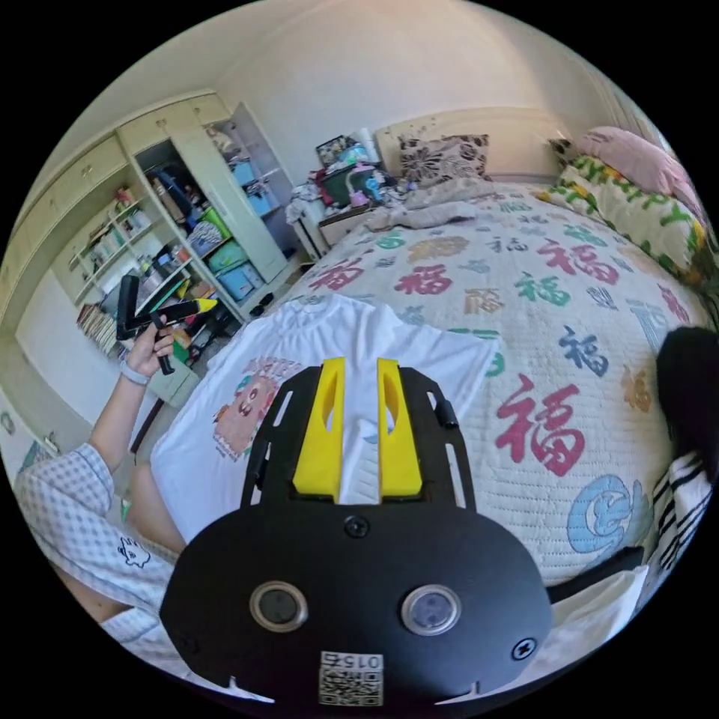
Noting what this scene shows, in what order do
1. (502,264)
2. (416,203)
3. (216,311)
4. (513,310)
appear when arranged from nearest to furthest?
1. (513,310)
2. (502,264)
3. (416,203)
4. (216,311)

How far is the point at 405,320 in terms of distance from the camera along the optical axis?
1.232 ft

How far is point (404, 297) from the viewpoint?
424mm

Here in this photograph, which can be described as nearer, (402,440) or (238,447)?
(402,440)

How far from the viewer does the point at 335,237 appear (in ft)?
5.124

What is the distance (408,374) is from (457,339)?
23.9 centimetres

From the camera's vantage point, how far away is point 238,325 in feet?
6.332

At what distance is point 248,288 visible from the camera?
6.888 feet

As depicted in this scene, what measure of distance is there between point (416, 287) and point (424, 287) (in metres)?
0.019

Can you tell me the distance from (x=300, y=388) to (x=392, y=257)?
0.605 meters

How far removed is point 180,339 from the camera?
5.534ft

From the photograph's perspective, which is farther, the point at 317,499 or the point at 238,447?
the point at 238,447

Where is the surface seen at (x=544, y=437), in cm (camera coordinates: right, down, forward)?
(20.1, 7.9, 16.9)

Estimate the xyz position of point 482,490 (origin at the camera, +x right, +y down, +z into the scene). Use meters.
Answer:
(0.125, 0.127, 0.171)

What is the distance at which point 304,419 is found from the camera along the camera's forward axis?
80 mm

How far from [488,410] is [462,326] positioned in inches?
5.89

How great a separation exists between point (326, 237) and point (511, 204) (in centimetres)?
143.9

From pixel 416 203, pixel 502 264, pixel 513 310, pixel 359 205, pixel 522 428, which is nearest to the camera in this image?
pixel 522 428

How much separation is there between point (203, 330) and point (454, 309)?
104.33 inches

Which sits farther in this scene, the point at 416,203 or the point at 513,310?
the point at 416,203

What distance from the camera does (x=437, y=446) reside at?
70mm

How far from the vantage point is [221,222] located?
154.3 centimetres

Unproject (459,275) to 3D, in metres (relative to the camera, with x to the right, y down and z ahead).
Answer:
(0.214, -0.192, 0.403)
